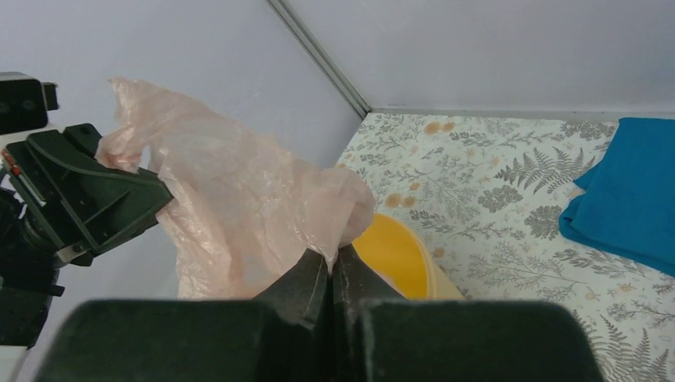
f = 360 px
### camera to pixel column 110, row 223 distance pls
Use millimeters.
273 mm

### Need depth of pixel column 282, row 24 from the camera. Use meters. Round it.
0.86 m

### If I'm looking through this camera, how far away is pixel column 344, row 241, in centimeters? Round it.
12 cm

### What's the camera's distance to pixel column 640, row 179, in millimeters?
511 mm

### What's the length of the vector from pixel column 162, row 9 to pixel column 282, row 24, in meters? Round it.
0.27 m

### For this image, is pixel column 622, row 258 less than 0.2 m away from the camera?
no

